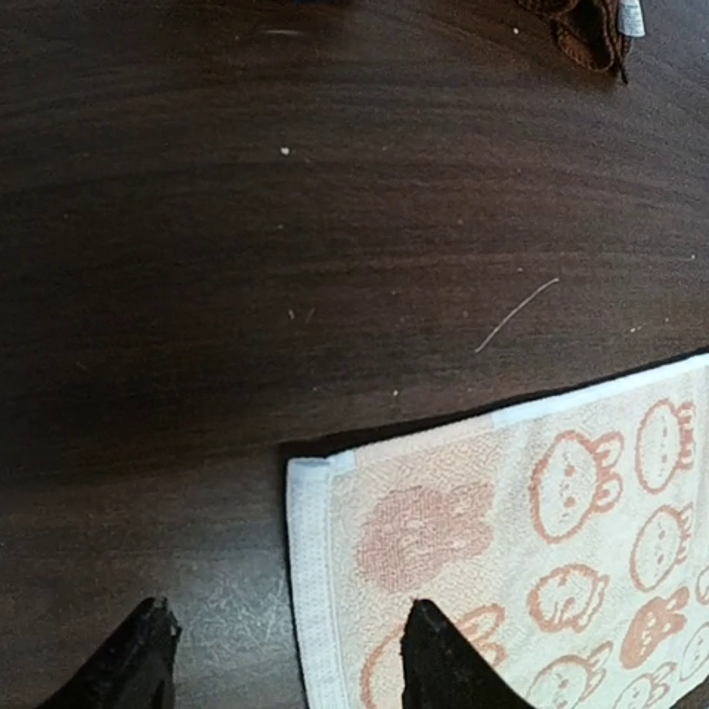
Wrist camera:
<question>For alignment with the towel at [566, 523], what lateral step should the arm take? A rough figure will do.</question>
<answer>Right by 124 mm</answer>
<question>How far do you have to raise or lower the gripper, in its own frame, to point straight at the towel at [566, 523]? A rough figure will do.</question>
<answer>Down by 53 mm</answer>
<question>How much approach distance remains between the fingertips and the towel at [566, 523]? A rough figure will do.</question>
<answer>About 82 mm</answer>
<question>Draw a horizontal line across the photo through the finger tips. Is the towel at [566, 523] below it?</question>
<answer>No</answer>
